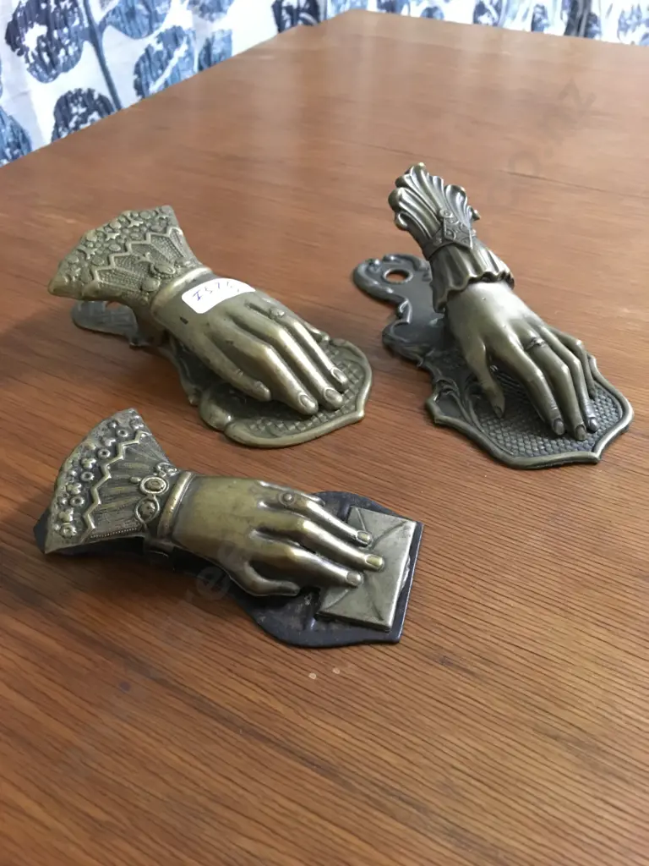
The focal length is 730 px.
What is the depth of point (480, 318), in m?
0.241
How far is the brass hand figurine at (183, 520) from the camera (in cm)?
19.6
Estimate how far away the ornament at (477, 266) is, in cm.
26.2
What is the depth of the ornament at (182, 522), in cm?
19.6
